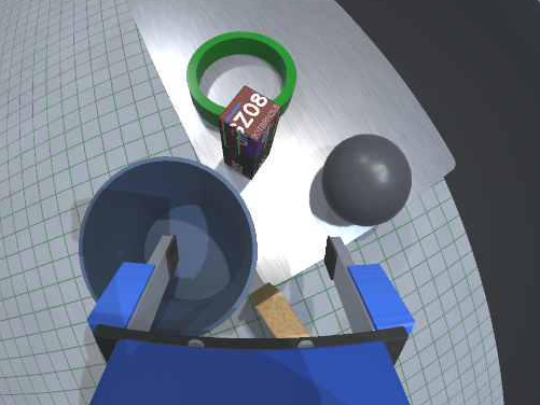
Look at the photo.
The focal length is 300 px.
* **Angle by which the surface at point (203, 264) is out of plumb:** 90°
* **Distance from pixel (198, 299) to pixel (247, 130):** 130 millimetres
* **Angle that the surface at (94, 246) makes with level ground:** 87°
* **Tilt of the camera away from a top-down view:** 13°
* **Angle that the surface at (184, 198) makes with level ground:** 84°
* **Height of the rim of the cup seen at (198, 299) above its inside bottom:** 85 millimetres
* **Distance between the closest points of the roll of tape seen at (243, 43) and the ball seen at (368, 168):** 53 millimetres
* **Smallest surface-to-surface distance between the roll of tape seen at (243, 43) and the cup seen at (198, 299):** 62 millimetres
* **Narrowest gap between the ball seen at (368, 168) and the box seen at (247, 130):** 41 millimetres
